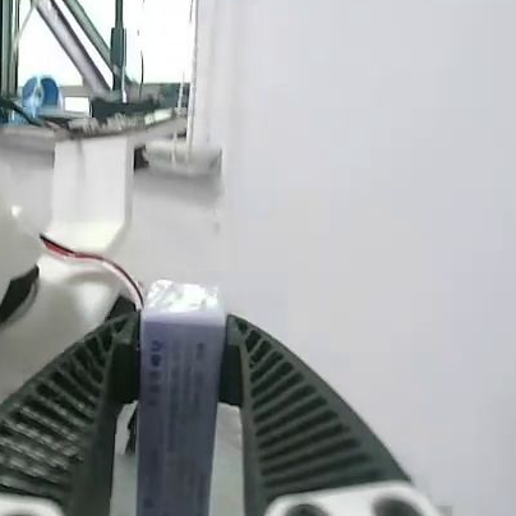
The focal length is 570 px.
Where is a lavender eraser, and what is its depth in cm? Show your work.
Location: (179, 415)
Edge pixels: (139, 397), (217, 402)
Apparent size = √((217 - 139)² + (402 - 397)²) = 78 px
Actual size ≈ 1.7 cm
Depth = focal length · actual size / apparent size = 570 · 1.7 / 78 = 12.4 cm
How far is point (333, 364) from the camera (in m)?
0.58
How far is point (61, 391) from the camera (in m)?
0.10
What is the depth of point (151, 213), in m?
0.79
